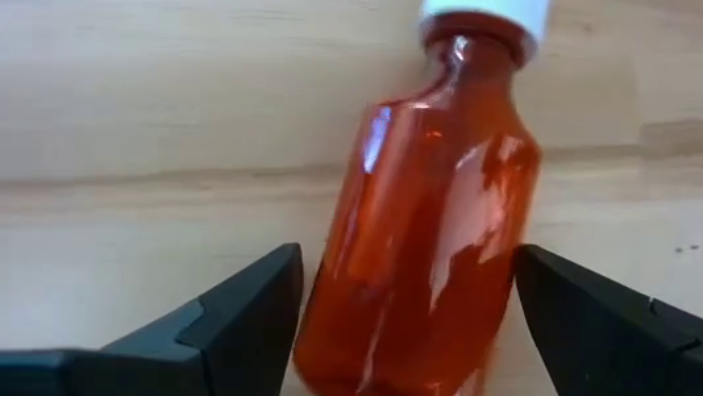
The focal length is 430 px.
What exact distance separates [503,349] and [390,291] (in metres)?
0.05

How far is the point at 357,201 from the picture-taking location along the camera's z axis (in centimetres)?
9.5

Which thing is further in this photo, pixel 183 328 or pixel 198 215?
pixel 198 215

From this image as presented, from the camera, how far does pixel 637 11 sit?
12.6 cm

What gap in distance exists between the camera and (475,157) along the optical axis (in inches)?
3.60

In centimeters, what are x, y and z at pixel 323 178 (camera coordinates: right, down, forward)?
(-0.8, -0.6, 12.0)

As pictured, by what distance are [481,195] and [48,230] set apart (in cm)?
11.1

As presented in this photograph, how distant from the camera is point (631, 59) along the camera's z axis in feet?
0.41

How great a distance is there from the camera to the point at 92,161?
0.384 ft

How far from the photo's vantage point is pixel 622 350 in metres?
0.07

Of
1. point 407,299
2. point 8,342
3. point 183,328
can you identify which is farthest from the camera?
point 8,342

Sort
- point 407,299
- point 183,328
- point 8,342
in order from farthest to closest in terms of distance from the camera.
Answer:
point 8,342 → point 407,299 → point 183,328

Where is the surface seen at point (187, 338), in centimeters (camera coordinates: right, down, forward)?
(-2.3, 2.0, 6.2)

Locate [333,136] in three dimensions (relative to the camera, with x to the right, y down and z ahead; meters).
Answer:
(-0.005, -0.017, 0.120)

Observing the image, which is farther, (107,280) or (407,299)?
(107,280)

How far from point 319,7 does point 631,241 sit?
115 millimetres

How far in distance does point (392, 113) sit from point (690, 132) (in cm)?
9.9

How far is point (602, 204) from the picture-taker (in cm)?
12.3

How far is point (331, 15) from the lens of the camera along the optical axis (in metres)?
0.12

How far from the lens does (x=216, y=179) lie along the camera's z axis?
0.388 ft

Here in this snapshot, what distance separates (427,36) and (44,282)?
0.385 ft

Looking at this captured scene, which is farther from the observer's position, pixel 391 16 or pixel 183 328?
pixel 391 16
